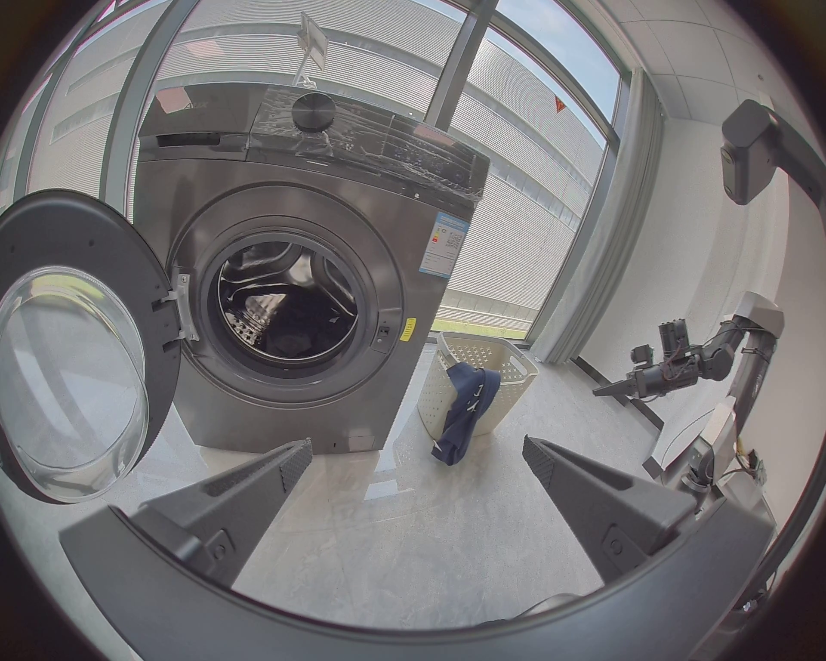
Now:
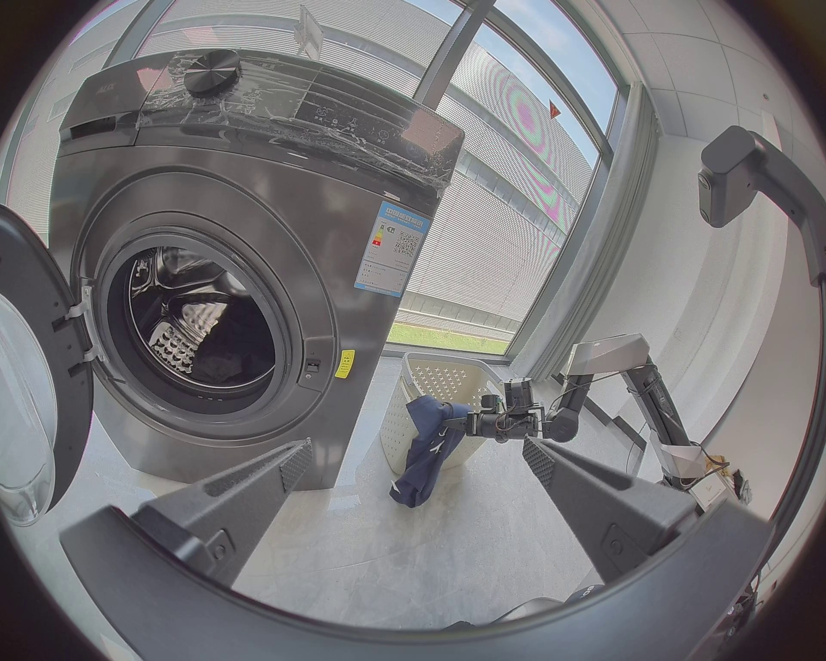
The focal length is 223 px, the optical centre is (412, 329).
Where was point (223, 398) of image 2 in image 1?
[299, 367]
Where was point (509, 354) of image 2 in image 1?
[528, 339]
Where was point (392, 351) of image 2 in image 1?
hidden
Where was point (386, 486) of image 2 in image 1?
[427, 448]
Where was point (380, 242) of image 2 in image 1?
[437, 239]
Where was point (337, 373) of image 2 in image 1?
[401, 337]
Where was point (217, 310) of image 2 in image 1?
[278, 301]
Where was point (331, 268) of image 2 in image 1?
[403, 258]
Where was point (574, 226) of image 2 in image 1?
[587, 213]
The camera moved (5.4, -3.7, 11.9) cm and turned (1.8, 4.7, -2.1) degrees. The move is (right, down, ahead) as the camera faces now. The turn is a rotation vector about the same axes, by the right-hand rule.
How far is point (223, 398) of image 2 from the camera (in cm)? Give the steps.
Same point in image 1: (299, 367)
Lens distortion: too large to triangulate
Depth ≈ 33.2 cm
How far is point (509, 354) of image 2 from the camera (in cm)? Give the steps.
Same point in image 1: (528, 339)
Lens distortion: small
Corrected for the turn = (528, 339) rotated by (-1.8, -4.7, 2.1) degrees = (505, 349)
Parallax in y = 349 - 354 = -5 px, too small to triangulate
Depth ≈ 188.3 cm
